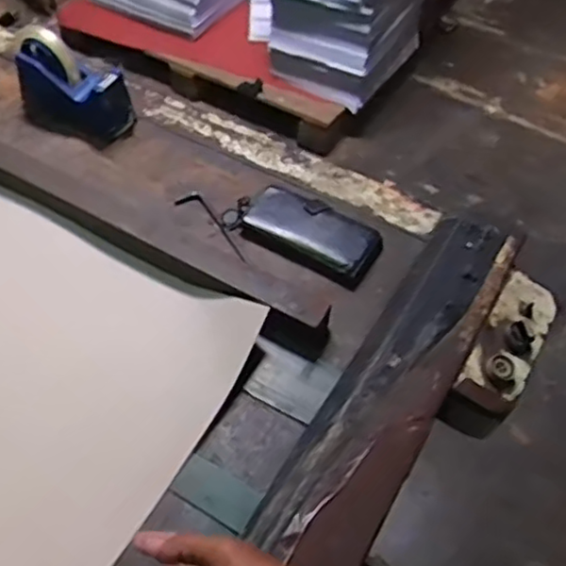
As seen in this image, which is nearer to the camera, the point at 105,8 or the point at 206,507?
the point at 206,507

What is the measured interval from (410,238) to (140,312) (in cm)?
33.0

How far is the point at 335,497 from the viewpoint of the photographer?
0.59 metres

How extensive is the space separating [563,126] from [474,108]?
0.987 ft

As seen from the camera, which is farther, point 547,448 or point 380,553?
point 547,448

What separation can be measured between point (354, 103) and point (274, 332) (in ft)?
5.04

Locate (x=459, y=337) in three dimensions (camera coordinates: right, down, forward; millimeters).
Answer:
(181, 55, 693)

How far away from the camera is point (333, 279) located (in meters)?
0.76

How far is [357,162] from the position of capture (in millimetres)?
2105

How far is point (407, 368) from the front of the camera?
0.67 meters

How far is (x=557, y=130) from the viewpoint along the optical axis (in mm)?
2243

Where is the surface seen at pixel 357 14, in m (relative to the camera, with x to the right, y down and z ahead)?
(0.206, -0.750, 1.869)

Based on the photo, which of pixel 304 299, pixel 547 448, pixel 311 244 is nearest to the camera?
pixel 304 299

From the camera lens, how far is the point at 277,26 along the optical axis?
2052 millimetres

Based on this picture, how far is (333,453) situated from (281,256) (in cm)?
24.7

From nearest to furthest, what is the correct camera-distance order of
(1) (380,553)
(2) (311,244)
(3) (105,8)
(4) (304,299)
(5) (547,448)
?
(4) (304,299), (2) (311,244), (1) (380,553), (5) (547,448), (3) (105,8)

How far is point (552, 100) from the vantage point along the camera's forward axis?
232.1 centimetres

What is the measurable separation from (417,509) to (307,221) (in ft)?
2.91

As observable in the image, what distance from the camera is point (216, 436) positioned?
0.64m

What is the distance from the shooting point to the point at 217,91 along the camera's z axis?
2200mm

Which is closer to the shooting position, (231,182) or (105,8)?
(231,182)

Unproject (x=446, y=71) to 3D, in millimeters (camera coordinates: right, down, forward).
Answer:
(605, -784, 2493)

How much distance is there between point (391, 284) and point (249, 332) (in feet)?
0.59
